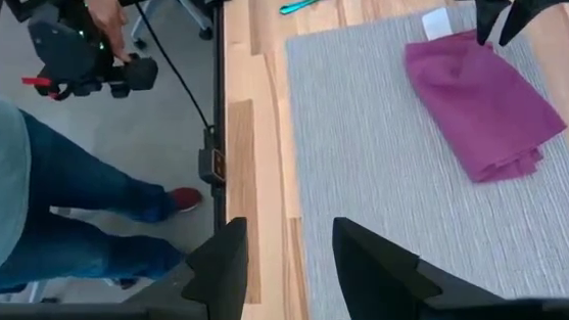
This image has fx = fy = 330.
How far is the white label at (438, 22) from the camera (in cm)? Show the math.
True size ≈ 3.9 cm
Opposite edges: (424, 27), (448, 20)
Size in the image = √((448 - 424)² + (27 - 20)²) = 25 px
Depth = focal length × true size / size in the image = 330 × 3.9 / 25 = 51.5 cm
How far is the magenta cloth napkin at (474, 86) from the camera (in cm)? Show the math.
True size ≈ 23.6 cm
Opposite edges: (442, 38), (531, 172)
Size in the image = √((531 - 442)² + (172 - 38)²) = 161 px
Depth = focal length × true size / size in the image = 330 × 23.6 / 161 = 48.4 cm
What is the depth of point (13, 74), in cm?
211.3
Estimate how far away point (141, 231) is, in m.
1.55
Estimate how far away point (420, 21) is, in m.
0.55
